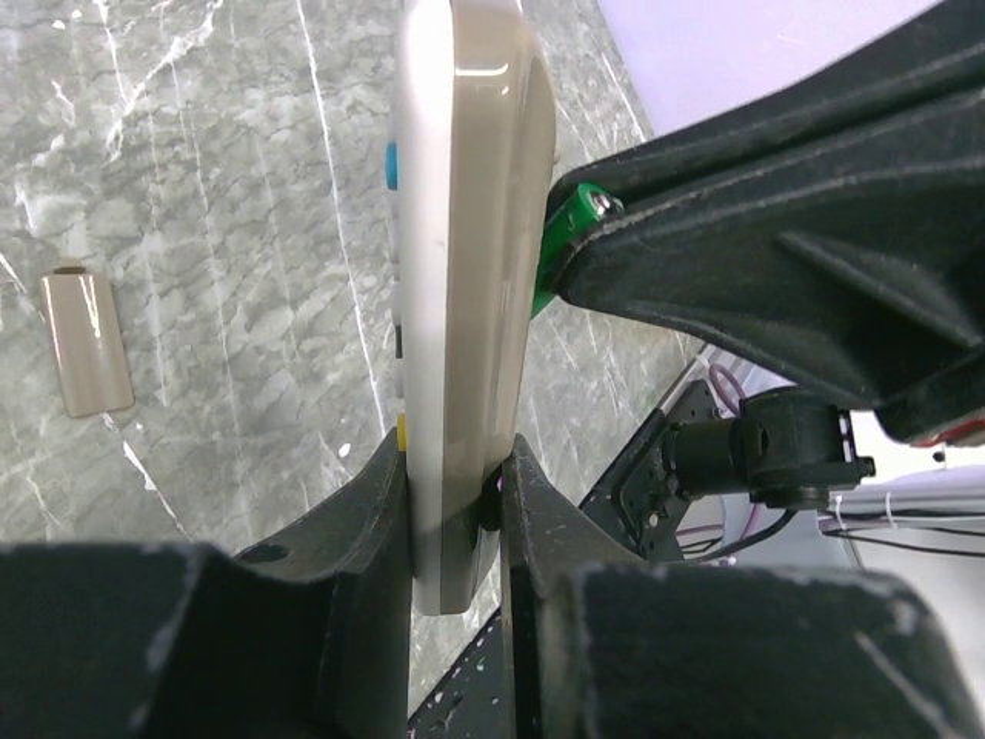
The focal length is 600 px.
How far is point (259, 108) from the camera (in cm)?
31.9
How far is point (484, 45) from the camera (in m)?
0.065
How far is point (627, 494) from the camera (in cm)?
46.1
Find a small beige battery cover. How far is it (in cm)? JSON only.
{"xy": [77, 296], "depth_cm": 23.6}
